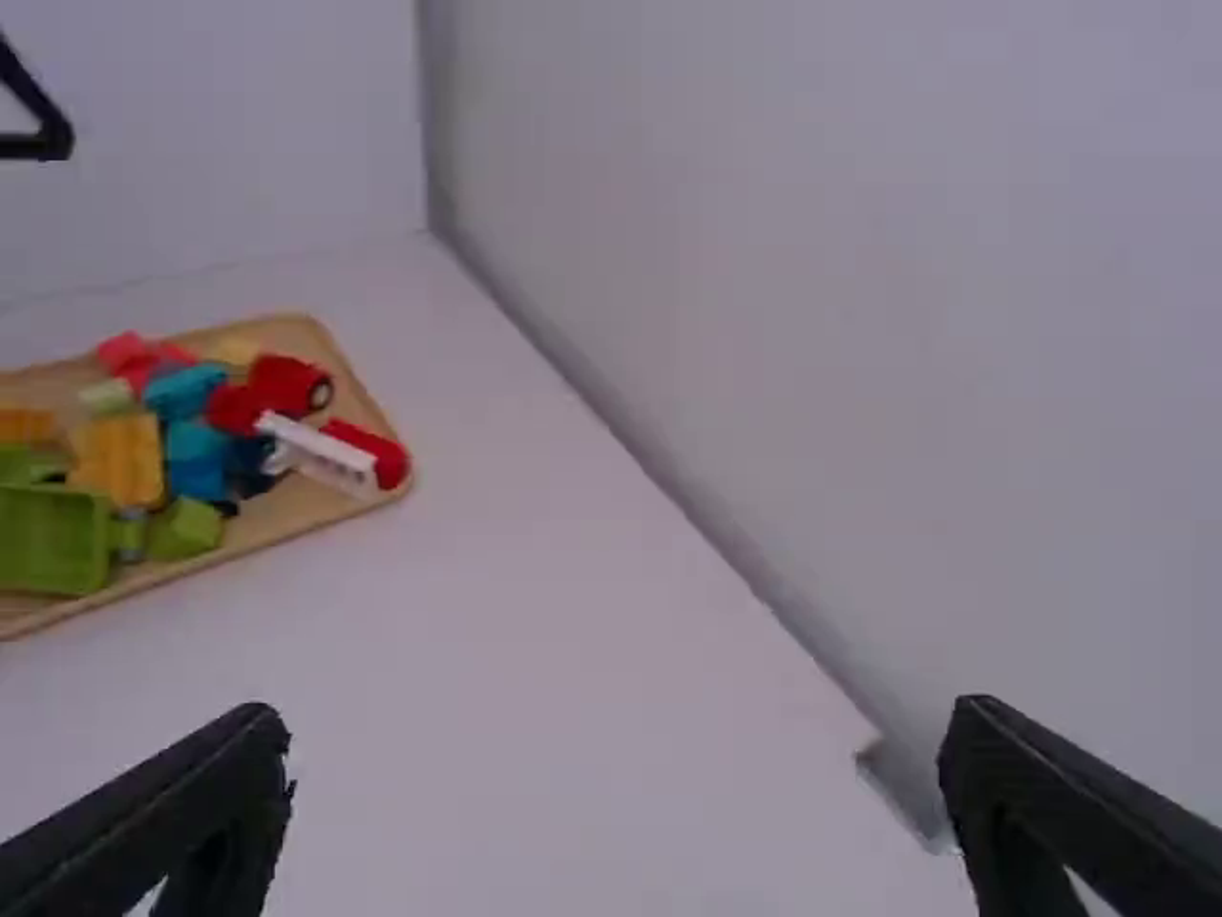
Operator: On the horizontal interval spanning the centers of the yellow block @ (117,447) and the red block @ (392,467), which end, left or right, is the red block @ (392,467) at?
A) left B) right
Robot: B
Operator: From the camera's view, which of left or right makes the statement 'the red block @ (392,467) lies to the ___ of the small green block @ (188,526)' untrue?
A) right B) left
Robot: B
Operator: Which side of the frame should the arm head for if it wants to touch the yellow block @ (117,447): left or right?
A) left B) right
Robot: A
